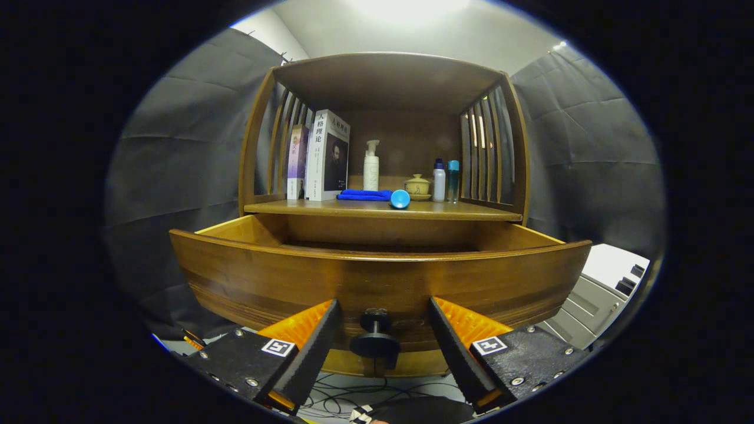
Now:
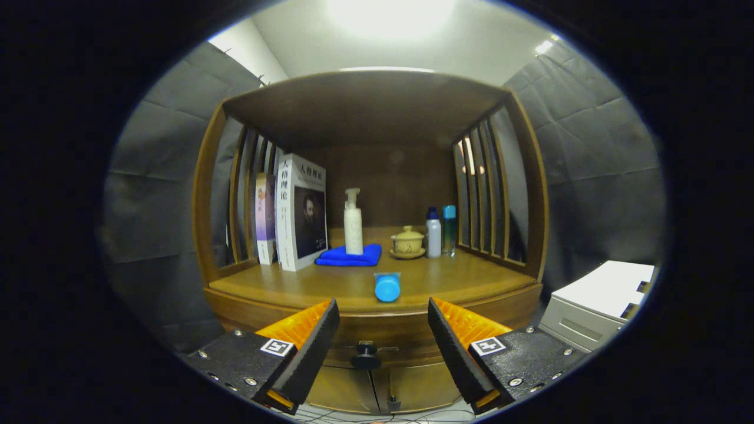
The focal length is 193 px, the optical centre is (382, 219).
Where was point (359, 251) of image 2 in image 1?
[375, 189]
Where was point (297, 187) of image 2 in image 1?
[329, 134]
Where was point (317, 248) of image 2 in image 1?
[339, 187]
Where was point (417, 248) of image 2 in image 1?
[424, 191]
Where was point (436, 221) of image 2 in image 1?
[441, 170]
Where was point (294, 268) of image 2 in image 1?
[319, 198]
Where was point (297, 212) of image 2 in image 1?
[327, 154]
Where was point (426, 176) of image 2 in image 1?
[435, 138]
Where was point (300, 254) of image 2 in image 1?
[326, 188]
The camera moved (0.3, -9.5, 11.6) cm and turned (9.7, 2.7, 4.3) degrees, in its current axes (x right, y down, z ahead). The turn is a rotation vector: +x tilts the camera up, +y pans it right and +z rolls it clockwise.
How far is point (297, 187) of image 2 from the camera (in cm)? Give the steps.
Same point in image 1: (329, 134)
Lens distortion: too large to triangulate
Estimated depth ~ 42.0 cm
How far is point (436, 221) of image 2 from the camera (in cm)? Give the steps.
Same point in image 1: (441, 170)
Lens distortion: too large to triangulate
Estimated depth ~ 49.5 cm
